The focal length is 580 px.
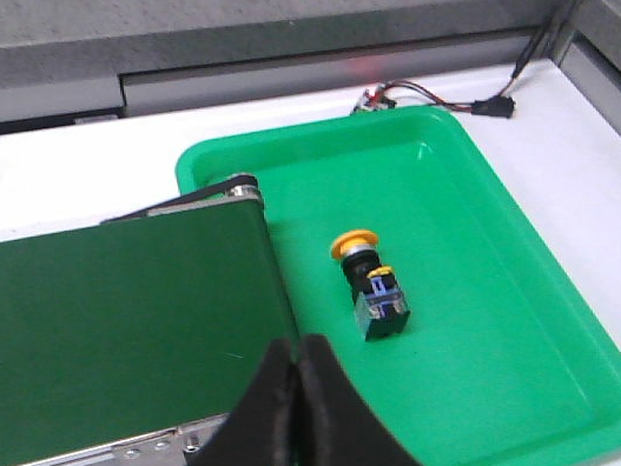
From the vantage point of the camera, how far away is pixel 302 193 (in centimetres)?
50.5

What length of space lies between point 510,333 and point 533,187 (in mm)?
161

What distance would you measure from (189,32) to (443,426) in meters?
0.371

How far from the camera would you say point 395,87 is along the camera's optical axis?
0.606 m

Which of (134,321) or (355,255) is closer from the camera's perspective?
(134,321)

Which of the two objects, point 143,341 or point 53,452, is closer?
point 53,452

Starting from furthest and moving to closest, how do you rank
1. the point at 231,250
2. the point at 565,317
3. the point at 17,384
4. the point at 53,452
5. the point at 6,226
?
the point at 6,226, the point at 565,317, the point at 231,250, the point at 17,384, the point at 53,452

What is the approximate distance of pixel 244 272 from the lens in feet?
1.214

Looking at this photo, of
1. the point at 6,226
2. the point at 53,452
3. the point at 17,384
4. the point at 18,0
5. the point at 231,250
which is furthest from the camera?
the point at 18,0

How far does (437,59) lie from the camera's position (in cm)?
61.8

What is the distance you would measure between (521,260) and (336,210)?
0.500ft

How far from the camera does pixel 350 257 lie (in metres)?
0.429

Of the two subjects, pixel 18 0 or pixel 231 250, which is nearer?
pixel 231 250

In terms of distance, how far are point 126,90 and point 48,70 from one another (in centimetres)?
7.4

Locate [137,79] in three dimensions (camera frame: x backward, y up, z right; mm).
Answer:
(-546, 146, -164)

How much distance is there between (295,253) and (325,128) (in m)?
0.123

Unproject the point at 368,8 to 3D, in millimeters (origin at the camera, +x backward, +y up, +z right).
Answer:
(-535, 206, 53)

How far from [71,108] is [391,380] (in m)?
0.380

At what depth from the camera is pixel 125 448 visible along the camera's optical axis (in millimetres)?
303

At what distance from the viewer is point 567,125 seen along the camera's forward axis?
0.587 metres

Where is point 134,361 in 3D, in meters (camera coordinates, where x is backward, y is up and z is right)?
(-0.329, -0.073, -0.100)

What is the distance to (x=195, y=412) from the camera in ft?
1.030

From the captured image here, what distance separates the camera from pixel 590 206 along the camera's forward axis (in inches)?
20.46
